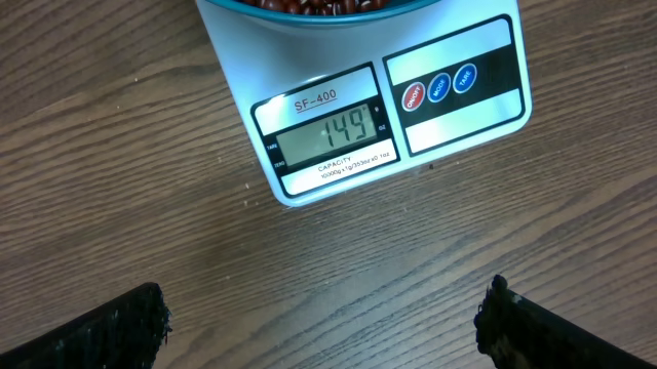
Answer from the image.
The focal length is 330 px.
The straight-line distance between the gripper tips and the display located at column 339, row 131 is 10.7 cm.
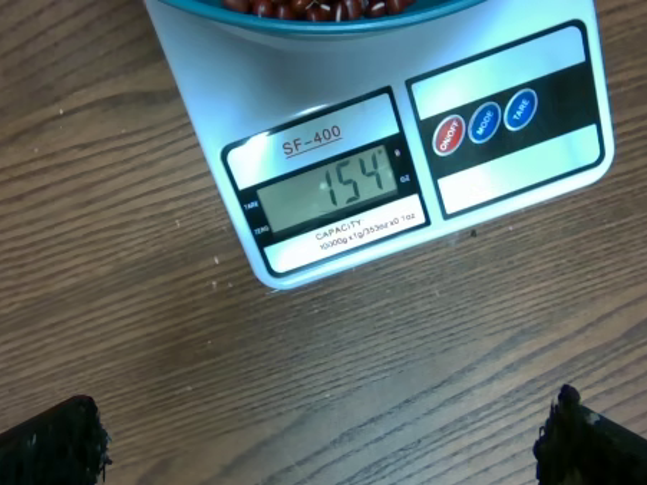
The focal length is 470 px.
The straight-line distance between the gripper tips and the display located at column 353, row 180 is 10.8 cm.
